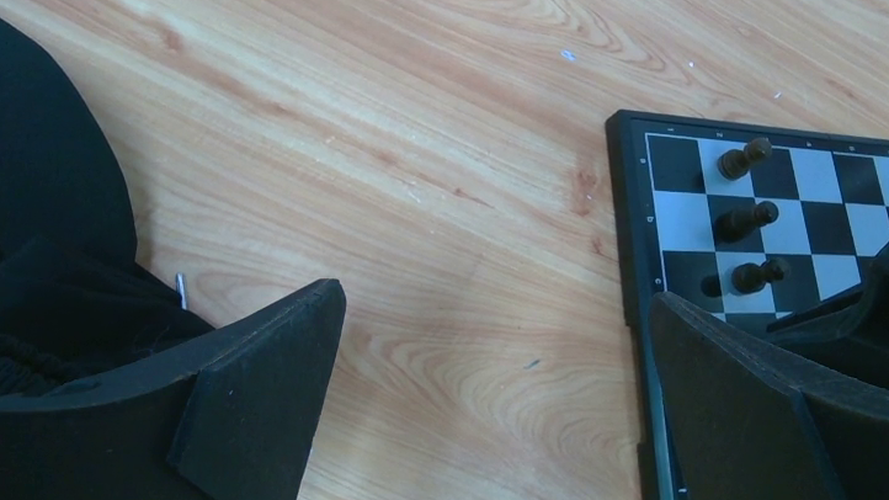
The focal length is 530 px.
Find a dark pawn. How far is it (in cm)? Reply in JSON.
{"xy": [735, 163], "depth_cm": 28.0}
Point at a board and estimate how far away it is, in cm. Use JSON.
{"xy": [841, 181], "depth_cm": 31.2}
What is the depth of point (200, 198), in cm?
22.8
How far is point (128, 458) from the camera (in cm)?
6.4
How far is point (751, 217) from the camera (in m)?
0.263
